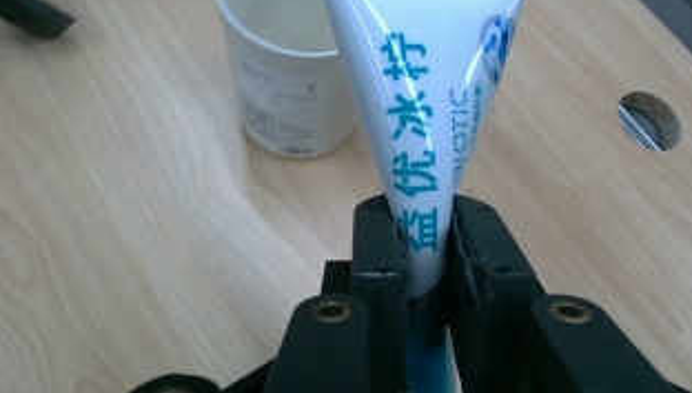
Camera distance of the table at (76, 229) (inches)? 9.9 inches
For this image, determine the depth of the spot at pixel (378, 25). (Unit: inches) 3.0 inches
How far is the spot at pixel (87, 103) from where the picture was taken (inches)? 11.0 inches
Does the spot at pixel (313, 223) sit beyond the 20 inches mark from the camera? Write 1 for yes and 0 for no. 0
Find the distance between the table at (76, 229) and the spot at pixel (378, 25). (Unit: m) 0.227 metres
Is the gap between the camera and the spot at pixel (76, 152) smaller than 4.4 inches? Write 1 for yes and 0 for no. 0
